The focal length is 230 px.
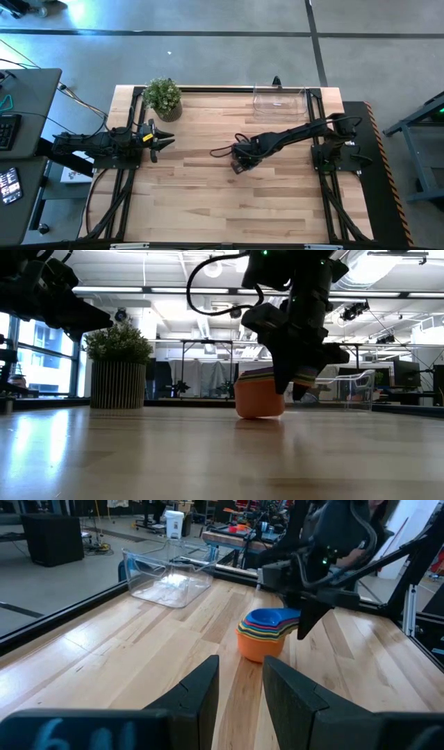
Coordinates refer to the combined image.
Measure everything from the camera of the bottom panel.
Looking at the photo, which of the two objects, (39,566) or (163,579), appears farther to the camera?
(39,566)

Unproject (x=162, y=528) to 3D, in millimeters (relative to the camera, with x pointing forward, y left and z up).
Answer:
(4896, 1330, 2144)

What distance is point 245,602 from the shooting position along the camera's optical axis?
0.62 m

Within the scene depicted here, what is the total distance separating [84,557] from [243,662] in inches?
145.79

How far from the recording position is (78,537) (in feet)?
10.06

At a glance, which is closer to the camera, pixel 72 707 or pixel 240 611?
pixel 72 707

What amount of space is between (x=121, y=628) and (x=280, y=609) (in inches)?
11.45

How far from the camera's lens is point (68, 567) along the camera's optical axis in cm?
288.7

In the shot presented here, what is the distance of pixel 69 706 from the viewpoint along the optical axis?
0.862ft

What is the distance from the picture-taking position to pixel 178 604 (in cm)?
52.5

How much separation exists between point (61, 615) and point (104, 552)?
3853 mm

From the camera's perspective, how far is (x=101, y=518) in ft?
16.23

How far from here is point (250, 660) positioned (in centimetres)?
39.6

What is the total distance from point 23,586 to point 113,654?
269.6 cm

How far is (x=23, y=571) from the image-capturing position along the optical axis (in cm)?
256.2

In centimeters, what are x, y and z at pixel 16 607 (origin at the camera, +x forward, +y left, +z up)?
(192.1, 178.4, 16.9)

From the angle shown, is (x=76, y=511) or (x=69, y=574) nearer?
(x=69, y=574)
